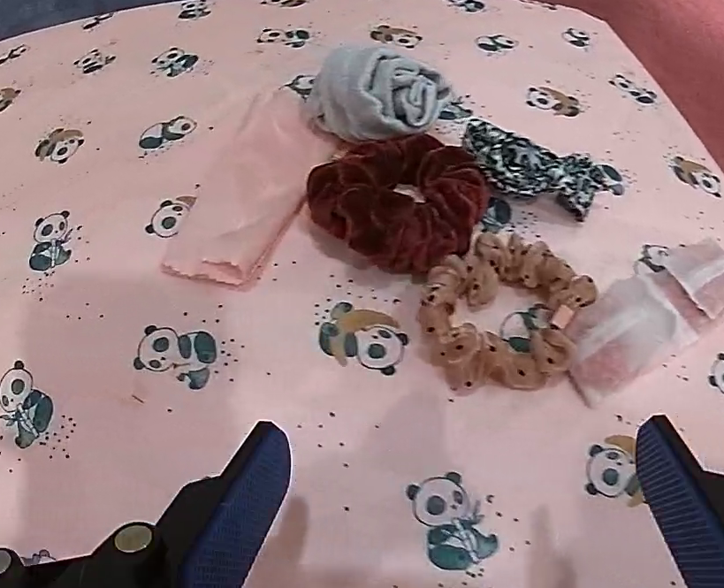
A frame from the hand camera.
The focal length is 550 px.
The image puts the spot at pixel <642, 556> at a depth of 16.3 centimeters.
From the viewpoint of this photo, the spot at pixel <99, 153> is 27.0 centimeters away.
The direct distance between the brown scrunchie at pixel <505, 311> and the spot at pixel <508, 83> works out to 17.1 centimeters.
